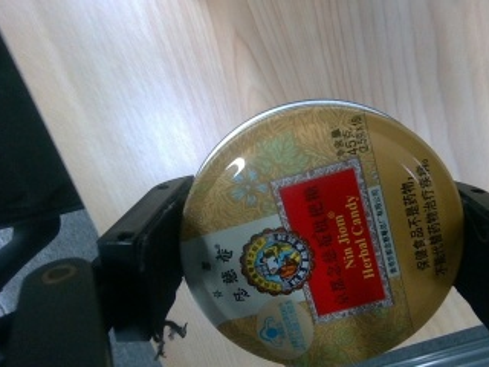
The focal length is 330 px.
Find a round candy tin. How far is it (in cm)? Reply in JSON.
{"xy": [323, 225], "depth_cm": 7.9}
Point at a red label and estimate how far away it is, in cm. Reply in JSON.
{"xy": [323, 201], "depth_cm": 7.7}
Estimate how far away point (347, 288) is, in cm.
8.2
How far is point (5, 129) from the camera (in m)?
0.25
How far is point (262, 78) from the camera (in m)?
0.20
